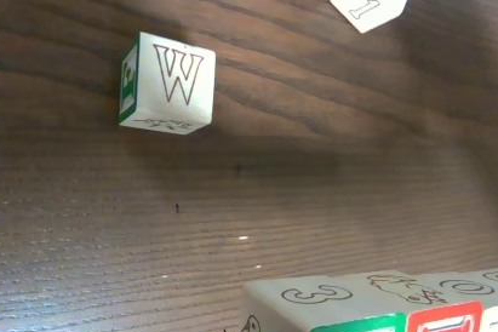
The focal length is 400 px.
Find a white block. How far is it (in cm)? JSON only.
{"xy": [169, 67], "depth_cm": 14.8}
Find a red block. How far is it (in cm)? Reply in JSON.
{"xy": [444, 327], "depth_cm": 9.8}
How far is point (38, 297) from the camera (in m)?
0.156
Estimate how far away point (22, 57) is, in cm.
15.0
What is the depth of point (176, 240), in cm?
18.4
